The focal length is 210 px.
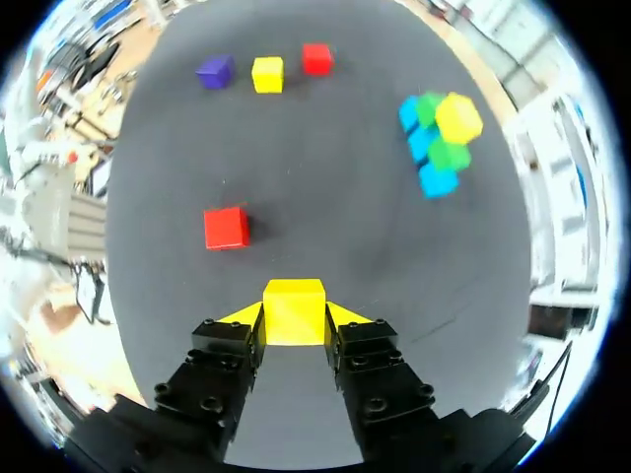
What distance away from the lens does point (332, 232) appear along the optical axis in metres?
0.187

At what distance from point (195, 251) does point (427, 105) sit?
27.0cm

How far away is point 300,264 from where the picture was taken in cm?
18.3

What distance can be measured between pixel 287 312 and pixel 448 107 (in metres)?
0.200

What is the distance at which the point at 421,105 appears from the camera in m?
0.163

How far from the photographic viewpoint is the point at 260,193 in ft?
0.615

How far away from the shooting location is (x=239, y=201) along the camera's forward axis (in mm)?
185

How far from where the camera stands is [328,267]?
0.184 metres

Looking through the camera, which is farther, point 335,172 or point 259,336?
point 335,172

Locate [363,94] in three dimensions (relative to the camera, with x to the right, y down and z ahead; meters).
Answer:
(0.074, -0.166, 0.208)

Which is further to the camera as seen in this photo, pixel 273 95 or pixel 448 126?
pixel 273 95

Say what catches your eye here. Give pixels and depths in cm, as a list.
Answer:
- red cube (227, 229): 15.2 cm

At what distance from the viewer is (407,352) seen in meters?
0.178

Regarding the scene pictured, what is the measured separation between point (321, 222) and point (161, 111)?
25.0 cm

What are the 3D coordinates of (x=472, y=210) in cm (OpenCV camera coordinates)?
(21.9, -2.5, 20.1)

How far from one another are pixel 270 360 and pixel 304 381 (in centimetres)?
4.3

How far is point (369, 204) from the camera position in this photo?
19.2 centimetres

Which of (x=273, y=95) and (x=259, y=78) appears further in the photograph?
(x=273, y=95)
